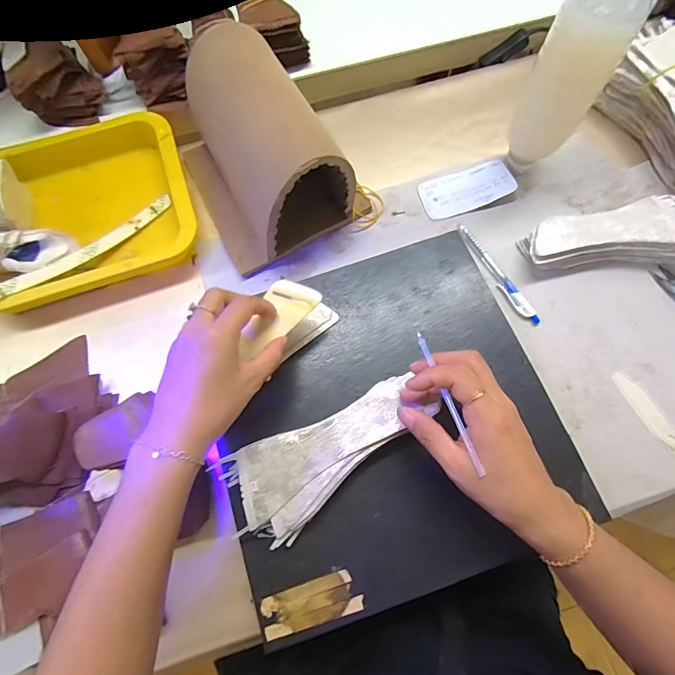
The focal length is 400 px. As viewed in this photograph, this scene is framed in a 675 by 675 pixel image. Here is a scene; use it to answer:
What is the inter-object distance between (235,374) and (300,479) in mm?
106

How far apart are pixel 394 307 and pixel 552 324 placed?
167 millimetres

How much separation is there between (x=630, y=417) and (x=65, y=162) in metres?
0.669

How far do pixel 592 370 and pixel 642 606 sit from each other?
8.05 inches

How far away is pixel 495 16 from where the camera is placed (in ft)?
1.693

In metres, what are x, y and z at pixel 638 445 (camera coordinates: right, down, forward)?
(0.286, 0.102, 0.383)

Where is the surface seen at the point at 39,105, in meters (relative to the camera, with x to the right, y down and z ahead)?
(-0.328, -0.255, 0.443)

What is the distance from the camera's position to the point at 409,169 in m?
0.479

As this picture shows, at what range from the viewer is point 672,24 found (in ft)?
1.453

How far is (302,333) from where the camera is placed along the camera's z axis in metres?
0.394

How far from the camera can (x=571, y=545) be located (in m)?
0.271

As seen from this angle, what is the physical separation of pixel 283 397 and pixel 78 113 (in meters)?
0.404

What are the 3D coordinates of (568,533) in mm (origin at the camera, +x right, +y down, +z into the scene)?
(157, 133, 273)

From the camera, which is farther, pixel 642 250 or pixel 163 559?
pixel 642 250

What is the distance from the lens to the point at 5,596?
32.7cm

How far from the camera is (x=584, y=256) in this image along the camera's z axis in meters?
0.413

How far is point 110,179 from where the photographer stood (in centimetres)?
48.9

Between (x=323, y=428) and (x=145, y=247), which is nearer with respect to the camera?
(x=323, y=428)

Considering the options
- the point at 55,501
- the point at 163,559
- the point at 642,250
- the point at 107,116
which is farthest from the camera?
the point at 107,116

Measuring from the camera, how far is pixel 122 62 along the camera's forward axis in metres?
0.431

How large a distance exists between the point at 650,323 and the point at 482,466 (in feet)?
0.923

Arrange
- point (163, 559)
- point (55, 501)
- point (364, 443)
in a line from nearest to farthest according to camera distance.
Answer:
point (163, 559)
point (364, 443)
point (55, 501)
